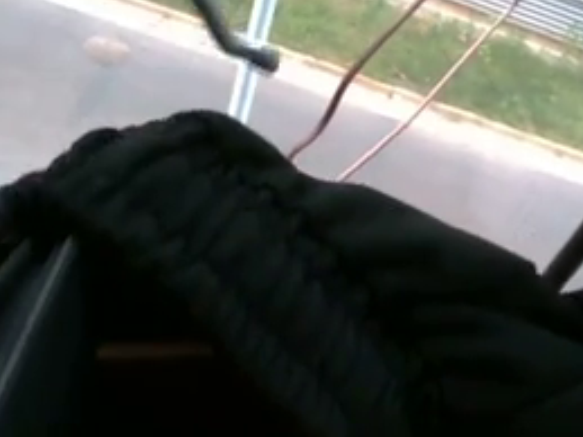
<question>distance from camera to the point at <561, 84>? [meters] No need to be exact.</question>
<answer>About 1.11 m.</answer>
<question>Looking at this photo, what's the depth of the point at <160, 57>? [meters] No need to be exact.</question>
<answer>The camera is 1.20 m from the point at <160, 57>.</answer>
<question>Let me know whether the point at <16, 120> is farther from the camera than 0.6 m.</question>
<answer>yes</answer>
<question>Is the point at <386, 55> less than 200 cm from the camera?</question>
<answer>yes</answer>
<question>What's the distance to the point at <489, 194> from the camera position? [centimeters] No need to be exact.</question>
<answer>I'd say 129 cm.</answer>
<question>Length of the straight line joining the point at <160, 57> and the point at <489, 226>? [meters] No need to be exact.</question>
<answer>The distance is about 0.65 m.</answer>
